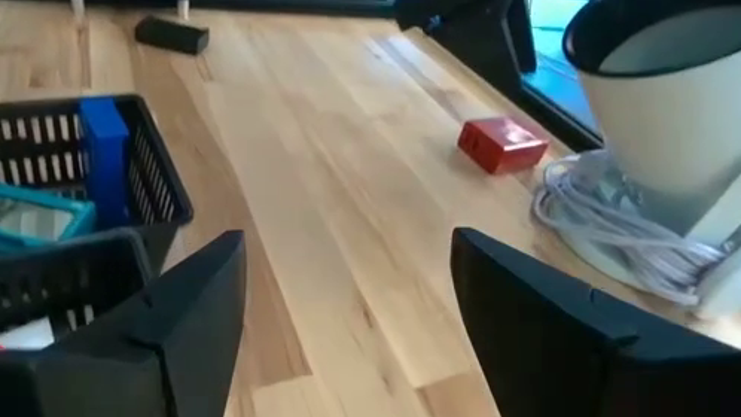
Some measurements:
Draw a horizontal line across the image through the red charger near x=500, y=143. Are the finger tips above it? no
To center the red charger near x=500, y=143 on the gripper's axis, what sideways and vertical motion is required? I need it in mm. 134 right; 61 down
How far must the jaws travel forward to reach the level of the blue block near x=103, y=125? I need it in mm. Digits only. 128
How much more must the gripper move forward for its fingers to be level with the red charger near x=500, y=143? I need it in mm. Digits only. 259
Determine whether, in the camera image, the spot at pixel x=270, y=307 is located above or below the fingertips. below
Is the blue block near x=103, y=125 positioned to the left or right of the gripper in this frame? left
